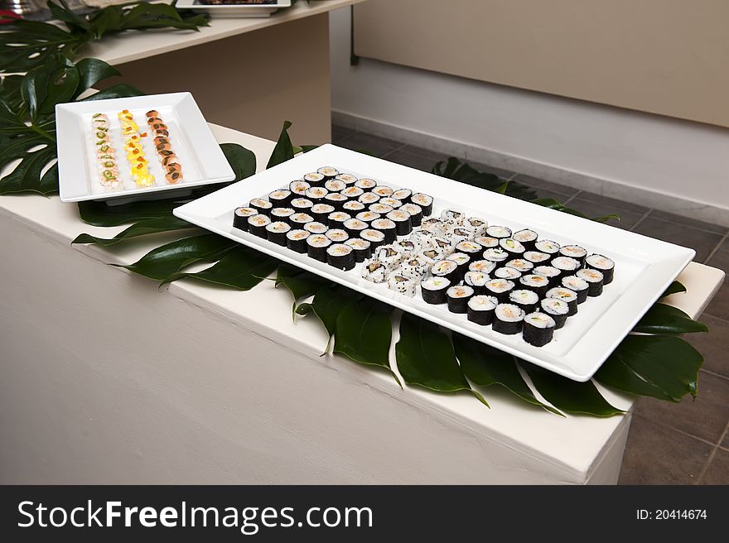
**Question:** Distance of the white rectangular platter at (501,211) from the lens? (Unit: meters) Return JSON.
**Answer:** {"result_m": 1.247}

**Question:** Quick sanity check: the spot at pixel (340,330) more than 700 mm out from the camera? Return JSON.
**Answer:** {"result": true}

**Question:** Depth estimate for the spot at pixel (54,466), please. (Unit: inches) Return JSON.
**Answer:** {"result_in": 62.1}

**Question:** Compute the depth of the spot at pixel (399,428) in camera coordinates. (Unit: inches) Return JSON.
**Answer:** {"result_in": 41.4}

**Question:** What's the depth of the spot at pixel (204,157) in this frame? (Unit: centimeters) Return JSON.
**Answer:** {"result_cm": 137.2}

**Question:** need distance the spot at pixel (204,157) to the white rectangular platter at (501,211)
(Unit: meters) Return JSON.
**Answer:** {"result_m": 0.378}

